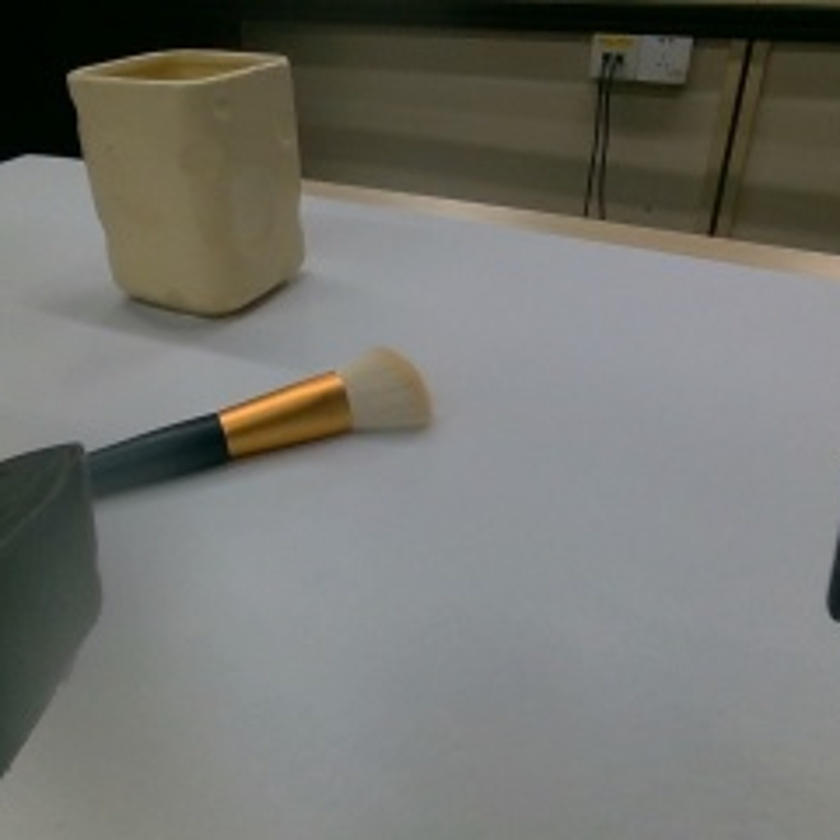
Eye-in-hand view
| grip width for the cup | 98 millimetres |
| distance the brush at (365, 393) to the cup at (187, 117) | 142 millimetres |
